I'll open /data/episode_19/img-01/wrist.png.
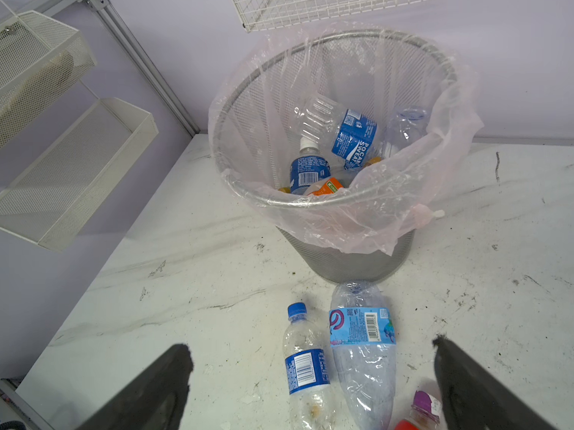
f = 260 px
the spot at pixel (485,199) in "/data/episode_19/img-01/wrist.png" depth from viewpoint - 43.3 centimetres
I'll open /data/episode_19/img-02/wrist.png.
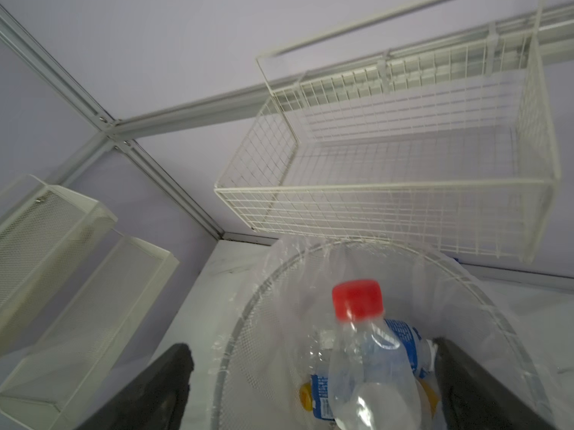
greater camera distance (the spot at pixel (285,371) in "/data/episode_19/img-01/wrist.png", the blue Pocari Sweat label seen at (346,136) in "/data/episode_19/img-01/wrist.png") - the spot at pixel (285,371) in "/data/episode_19/img-01/wrist.png"
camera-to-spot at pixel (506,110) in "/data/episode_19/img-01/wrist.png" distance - 45.8 centimetres
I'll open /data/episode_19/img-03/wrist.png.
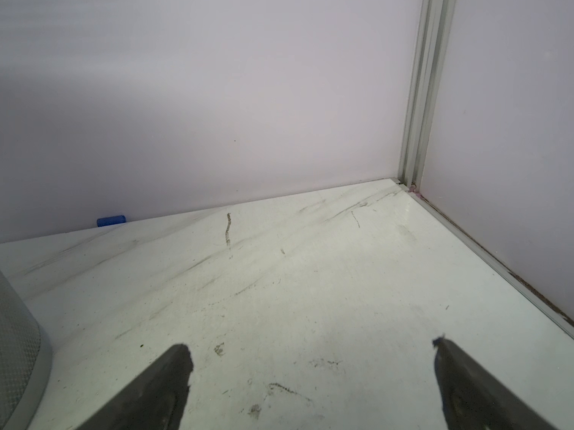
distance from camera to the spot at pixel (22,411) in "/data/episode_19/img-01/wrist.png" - 54.3 centimetres
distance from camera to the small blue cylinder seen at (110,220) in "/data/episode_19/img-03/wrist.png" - 41.5 centimetres
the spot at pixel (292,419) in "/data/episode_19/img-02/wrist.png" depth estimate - 31.2 centimetres
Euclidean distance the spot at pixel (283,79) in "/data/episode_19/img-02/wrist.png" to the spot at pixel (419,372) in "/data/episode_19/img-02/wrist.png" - 35.4 centimetres
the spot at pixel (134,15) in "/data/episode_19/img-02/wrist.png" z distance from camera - 37.0 centimetres
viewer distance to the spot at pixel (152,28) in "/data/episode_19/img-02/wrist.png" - 37.3 centimetres
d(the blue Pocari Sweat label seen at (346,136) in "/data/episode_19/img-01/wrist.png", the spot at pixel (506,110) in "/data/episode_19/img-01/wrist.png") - 37.6 centimetres
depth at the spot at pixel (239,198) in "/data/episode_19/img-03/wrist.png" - 44.4 centimetres
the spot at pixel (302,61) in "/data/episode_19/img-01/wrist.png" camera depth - 35.6 centimetres
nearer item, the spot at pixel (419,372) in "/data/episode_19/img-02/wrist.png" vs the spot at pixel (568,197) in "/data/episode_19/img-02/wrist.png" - the spot at pixel (419,372) in "/data/episode_19/img-02/wrist.png"
